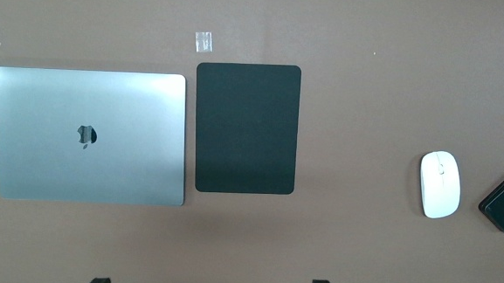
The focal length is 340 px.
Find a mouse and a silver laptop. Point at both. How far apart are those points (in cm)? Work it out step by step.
Mouse: at (438, 166), depth ~ 53.8 cm
Silver laptop: at (82, 135), depth ~ 53.5 cm
Gap across the image ~ 57.0 cm
Depth gap = 53.8 - 53.5 = 0.3 cm
Total distance = sqrt(gap across the image**2 + depth gap**2) = sqrt(57.0**2 + 0.3**2) = 57.0 cm
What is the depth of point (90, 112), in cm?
52.9
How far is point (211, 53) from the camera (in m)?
0.522
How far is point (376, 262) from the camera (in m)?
0.587
